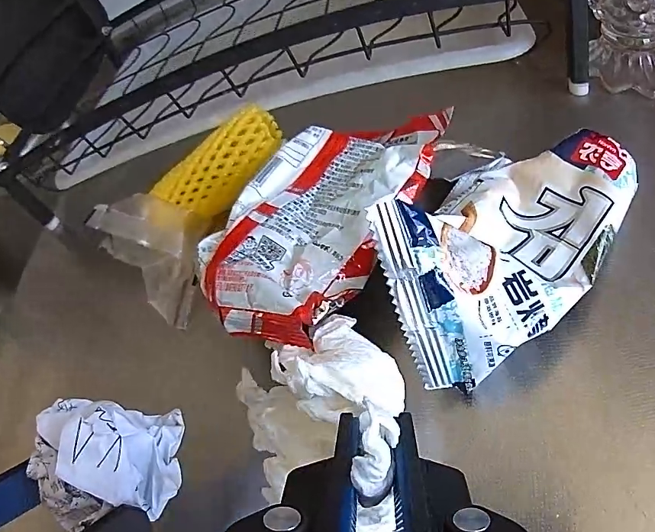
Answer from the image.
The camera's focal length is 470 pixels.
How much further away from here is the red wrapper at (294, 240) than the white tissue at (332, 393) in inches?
1.7
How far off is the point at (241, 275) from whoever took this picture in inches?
6.4
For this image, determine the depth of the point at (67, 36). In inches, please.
14.8
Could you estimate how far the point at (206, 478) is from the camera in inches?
6.8
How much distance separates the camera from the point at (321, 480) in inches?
3.4
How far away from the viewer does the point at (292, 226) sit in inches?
6.8
